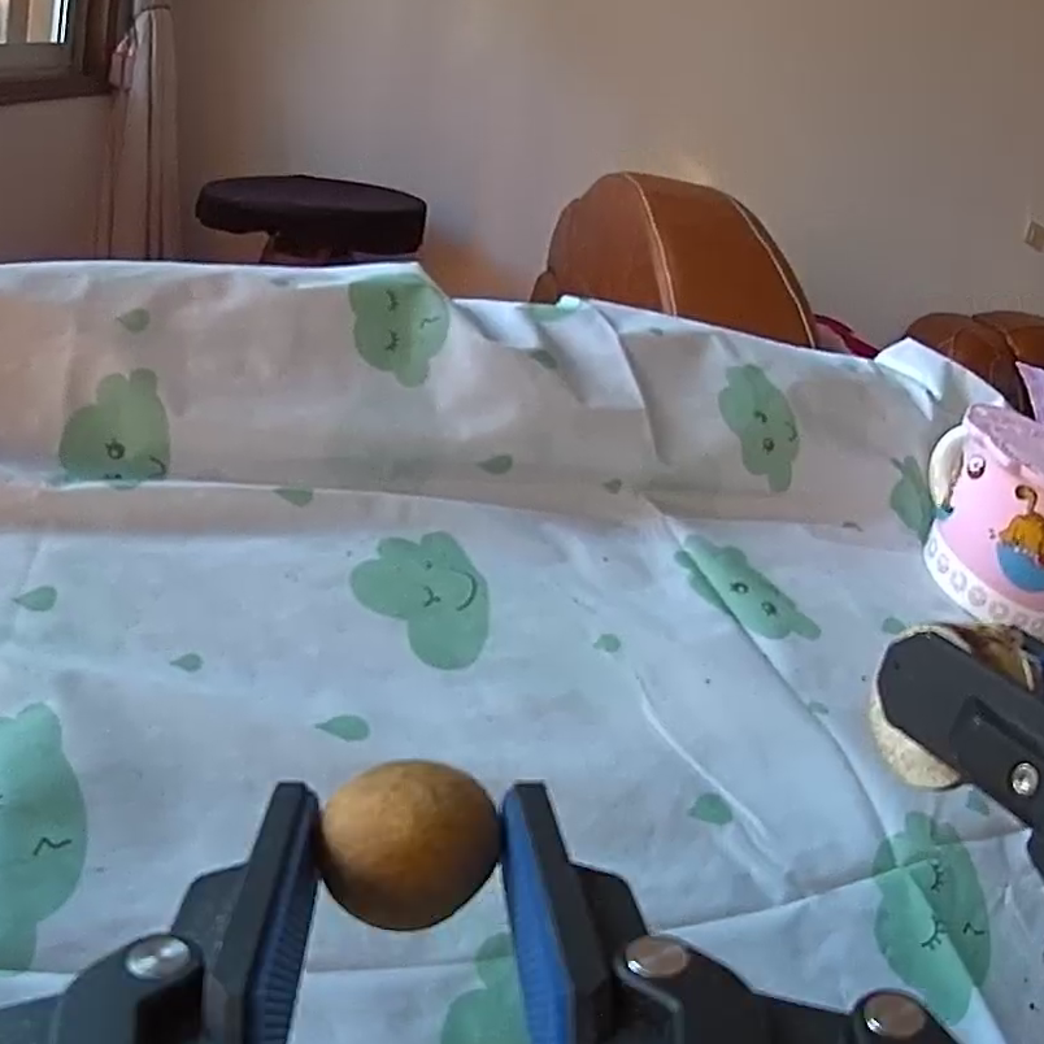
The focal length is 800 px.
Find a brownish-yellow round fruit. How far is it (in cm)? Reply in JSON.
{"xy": [413, 842], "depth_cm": 10.5}
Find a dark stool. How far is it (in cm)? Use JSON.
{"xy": [318, 220], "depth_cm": 172.5}
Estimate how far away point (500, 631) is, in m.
0.242
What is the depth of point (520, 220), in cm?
214.2
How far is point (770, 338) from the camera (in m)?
1.073
